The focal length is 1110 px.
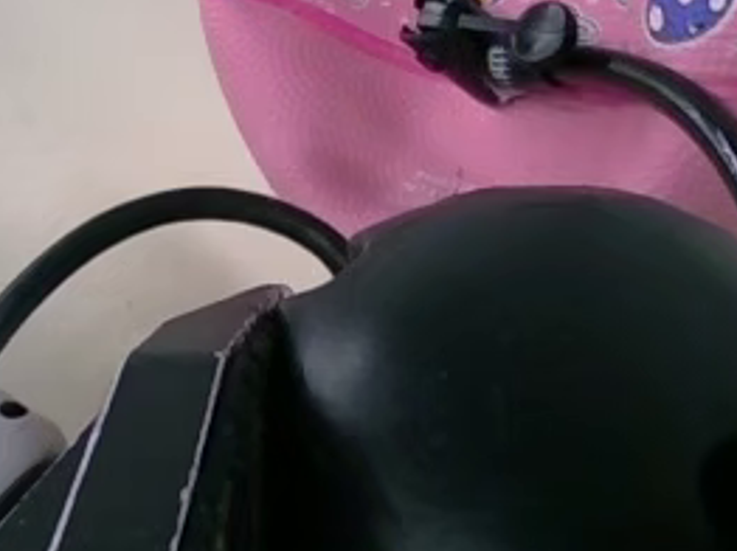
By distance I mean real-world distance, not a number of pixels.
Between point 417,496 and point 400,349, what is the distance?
0.037ft

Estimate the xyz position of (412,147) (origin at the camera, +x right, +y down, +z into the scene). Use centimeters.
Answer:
(1.1, -3.0, 25.5)

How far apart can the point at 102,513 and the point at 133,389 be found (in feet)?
0.039

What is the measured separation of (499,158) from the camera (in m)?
0.241

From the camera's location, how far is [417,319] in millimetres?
82

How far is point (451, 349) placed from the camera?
7.9cm

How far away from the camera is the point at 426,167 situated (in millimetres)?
253

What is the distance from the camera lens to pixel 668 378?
0.077 m

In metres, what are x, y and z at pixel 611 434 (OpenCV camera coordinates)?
(0.017, 0.011, 0.075)

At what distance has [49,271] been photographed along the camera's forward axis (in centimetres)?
19.5

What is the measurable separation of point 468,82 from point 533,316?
162mm

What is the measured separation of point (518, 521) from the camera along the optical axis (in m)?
0.073

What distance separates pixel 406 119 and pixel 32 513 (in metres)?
0.198

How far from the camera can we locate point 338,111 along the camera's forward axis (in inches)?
10.19

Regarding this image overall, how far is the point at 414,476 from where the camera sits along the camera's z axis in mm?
75

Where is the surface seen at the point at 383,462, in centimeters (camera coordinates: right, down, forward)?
(0.1, 1.3, 7.7)

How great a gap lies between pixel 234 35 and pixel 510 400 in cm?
21.0

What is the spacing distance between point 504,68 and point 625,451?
16.4 centimetres
